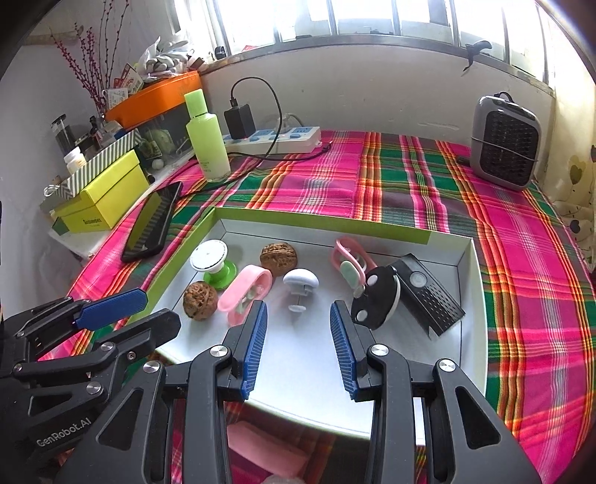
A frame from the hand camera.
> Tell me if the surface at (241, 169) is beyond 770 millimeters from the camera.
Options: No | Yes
No
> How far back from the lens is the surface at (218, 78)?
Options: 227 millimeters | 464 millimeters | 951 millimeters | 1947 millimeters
464 millimeters
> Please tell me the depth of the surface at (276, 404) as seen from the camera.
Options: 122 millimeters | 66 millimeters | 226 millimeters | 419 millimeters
122 millimeters
